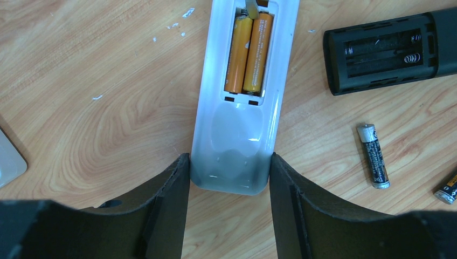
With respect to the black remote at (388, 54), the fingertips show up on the left side of the frame.
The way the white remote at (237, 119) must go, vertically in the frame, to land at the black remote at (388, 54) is up.
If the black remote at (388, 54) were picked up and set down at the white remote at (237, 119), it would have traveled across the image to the left.
